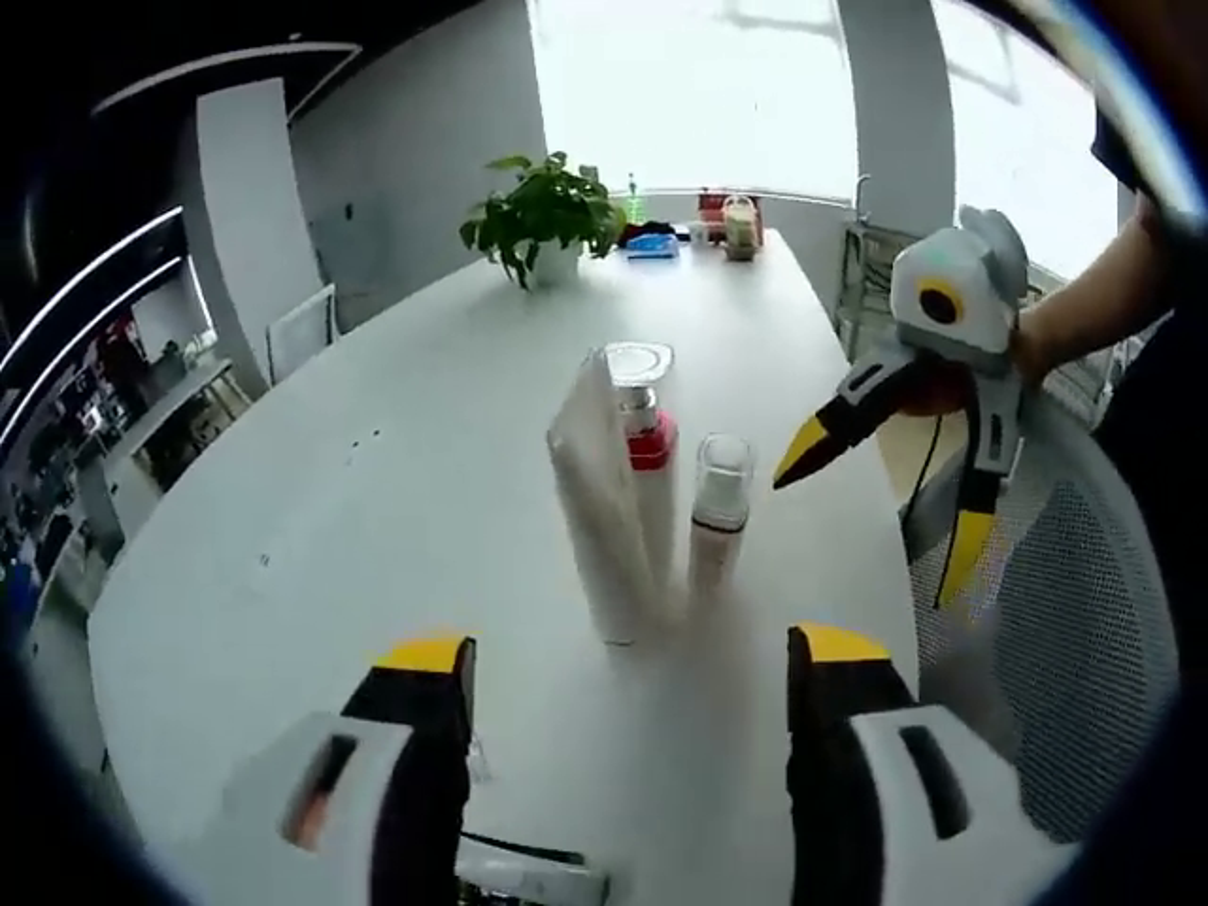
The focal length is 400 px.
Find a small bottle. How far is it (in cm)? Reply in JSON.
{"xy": [727, 457], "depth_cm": 18.6}
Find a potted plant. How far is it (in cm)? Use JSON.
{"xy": [535, 227], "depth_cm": 75.1}
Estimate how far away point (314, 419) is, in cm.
53.5
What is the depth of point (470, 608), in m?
0.264
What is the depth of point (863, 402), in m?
0.201
